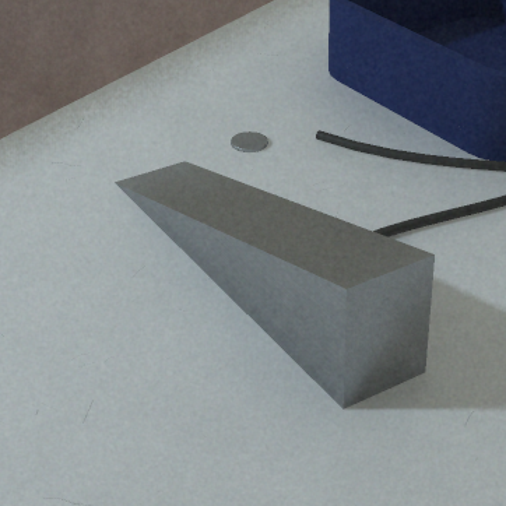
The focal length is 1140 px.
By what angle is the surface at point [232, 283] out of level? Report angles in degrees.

90 degrees.

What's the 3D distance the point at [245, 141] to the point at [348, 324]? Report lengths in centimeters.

22cm.

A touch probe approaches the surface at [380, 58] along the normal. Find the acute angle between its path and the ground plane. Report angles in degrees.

0 degrees.

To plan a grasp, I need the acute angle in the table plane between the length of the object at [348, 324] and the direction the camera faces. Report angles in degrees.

30 degrees.

